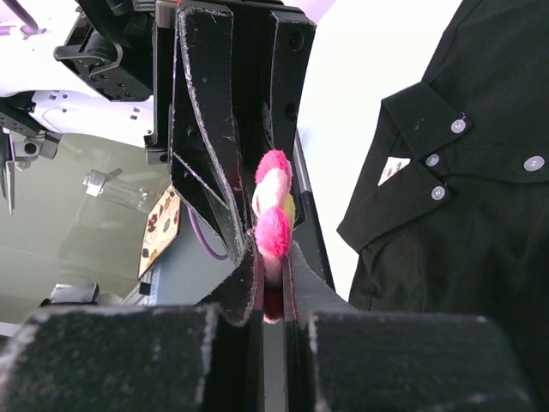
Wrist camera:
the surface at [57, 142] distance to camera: 77 cm
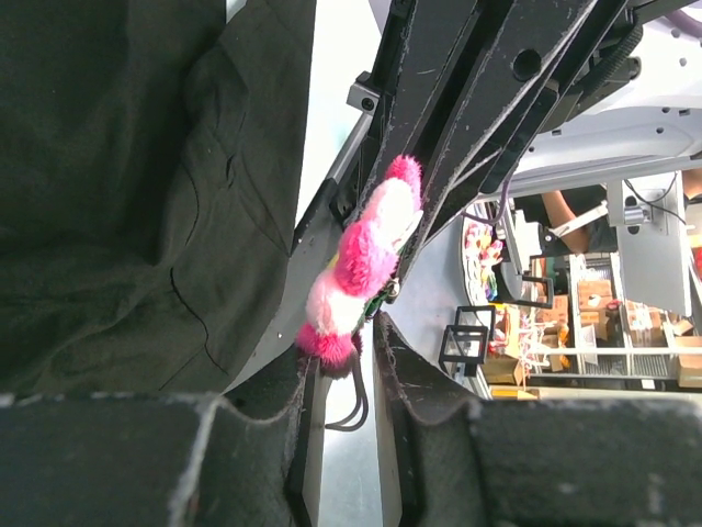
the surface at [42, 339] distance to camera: 19 cm
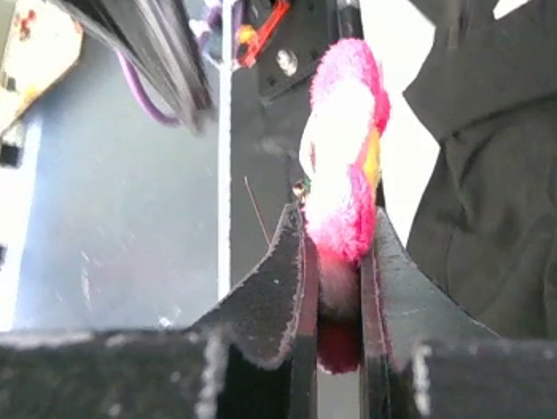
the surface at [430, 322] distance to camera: 8 cm
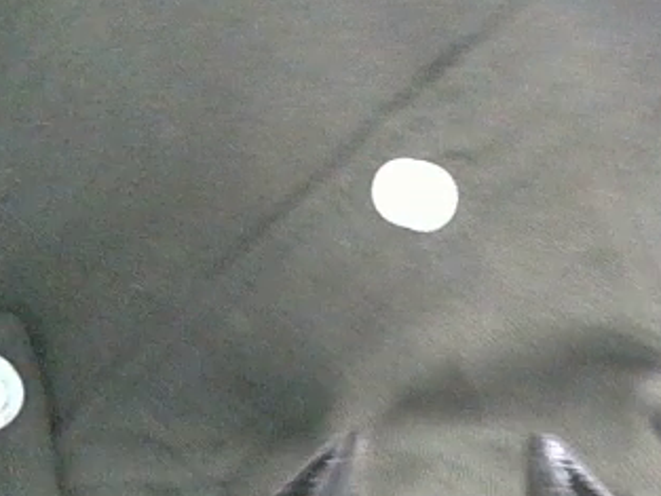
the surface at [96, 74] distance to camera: 12 cm
